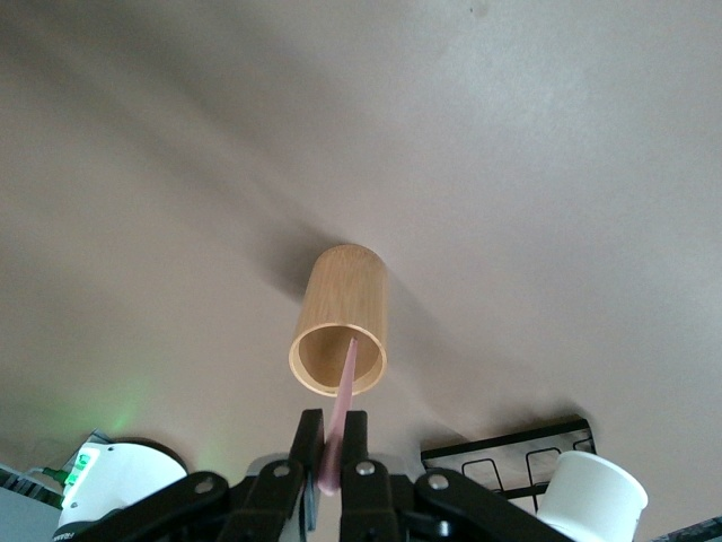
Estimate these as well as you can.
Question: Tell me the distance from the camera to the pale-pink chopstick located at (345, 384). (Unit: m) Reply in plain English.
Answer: It's about 0.208 metres away.

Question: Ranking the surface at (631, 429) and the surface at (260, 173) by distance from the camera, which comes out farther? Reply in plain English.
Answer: The surface at (631, 429) sits farther back.

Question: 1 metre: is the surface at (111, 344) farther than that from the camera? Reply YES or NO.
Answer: NO

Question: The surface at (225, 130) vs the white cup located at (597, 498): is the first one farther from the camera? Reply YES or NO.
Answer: NO

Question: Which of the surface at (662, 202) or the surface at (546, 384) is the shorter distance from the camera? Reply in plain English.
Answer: The surface at (662, 202) is in front.

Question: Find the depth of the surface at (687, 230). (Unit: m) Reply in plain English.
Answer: About 0.404 metres.

